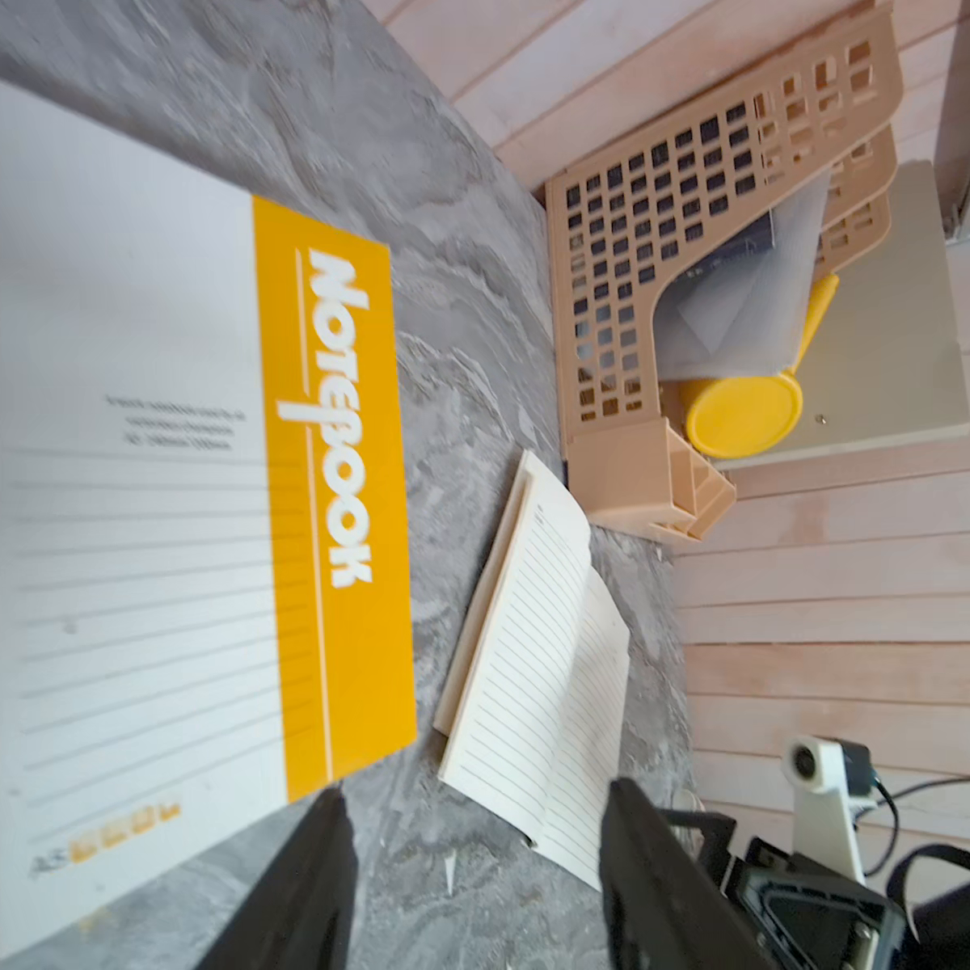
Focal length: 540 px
Measured at the fingertips, my distance to the notebook seen at column 528, row 715 is 0.28 meters.
